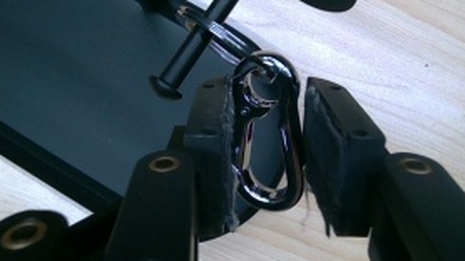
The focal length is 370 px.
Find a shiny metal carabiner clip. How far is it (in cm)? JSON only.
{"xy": [265, 79], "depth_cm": 10.4}
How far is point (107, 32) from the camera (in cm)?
28.2
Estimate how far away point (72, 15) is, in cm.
28.4
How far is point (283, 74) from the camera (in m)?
0.10
